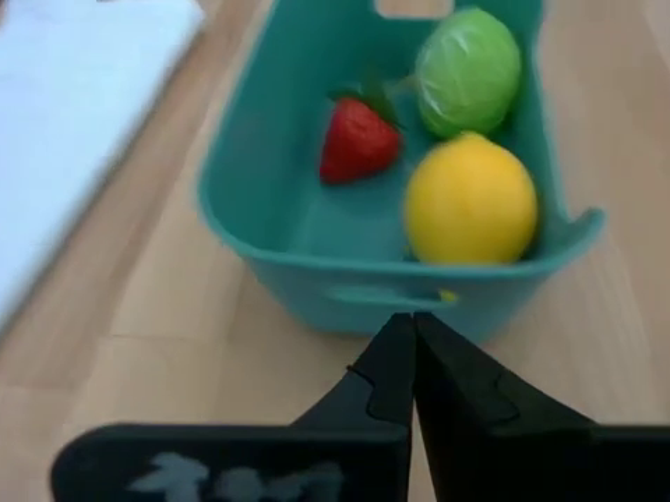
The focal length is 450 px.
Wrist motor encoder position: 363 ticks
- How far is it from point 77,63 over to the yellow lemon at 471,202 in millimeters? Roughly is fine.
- 246 millimeters
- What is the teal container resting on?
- A wooden surface
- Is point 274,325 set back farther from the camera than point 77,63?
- no
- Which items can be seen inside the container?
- A strawberry, a lemon and a round green item
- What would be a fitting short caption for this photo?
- Toy produce in a teal bin
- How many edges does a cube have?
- A cube has twelve edges.
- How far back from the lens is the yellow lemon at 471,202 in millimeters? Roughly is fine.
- 148 millimeters
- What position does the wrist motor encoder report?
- 363 ticks
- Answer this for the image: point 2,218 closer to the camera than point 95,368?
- no
